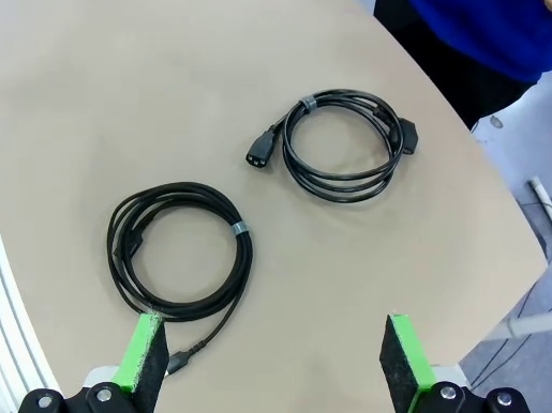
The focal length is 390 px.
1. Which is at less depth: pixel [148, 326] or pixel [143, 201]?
Pixel [148, 326].
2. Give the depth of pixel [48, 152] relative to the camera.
Approx. 0.392 meters.
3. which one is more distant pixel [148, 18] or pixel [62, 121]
Pixel [148, 18].
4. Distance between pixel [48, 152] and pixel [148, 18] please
Approx. 0.239 meters.
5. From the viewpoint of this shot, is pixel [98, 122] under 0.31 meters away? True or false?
False.
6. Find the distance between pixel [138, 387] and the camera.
Approx. 0.095 meters.
